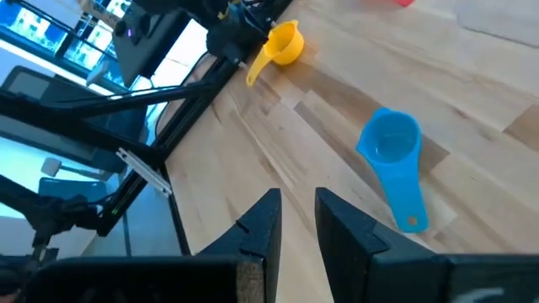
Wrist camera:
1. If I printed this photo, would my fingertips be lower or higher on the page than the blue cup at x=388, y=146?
Lower
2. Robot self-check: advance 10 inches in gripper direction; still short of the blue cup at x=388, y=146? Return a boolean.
False
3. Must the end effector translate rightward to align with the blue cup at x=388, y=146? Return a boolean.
True
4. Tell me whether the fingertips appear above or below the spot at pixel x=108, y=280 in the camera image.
Above
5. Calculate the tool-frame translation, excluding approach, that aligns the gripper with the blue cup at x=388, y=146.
5.0 inches right; 2.1 inches down
